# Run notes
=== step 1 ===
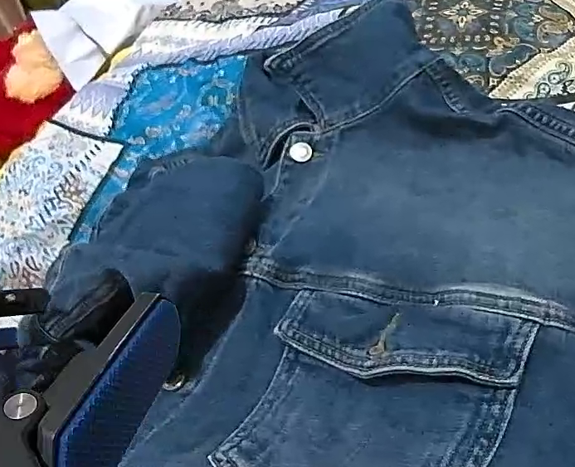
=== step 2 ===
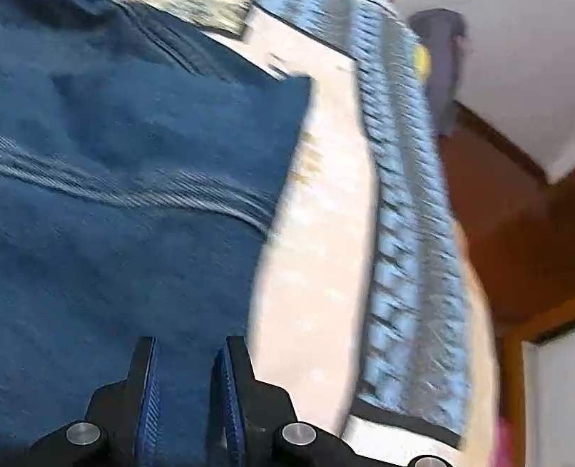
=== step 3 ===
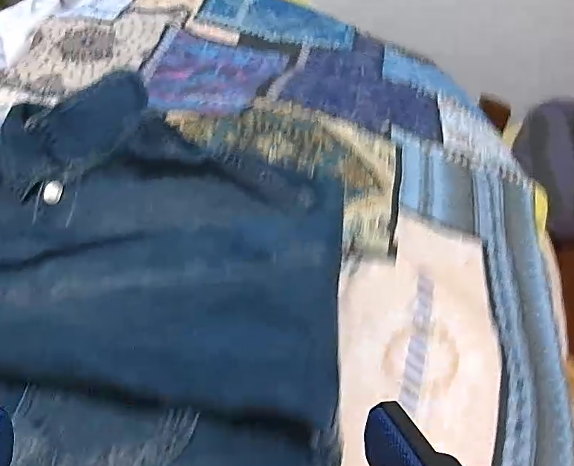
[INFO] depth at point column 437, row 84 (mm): 655
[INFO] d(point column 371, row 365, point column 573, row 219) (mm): 1350
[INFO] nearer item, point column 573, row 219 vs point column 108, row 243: point column 108, row 243
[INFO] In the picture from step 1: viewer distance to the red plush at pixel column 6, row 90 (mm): 675
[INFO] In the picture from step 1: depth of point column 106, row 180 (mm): 520
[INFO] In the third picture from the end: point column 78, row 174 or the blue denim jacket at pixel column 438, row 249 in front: blue denim jacket at pixel column 438, row 249
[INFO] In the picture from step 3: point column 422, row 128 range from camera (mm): 529
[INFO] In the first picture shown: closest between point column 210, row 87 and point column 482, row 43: point column 482, row 43
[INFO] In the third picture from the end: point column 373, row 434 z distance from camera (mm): 216
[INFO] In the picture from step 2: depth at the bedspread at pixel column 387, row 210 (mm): 233
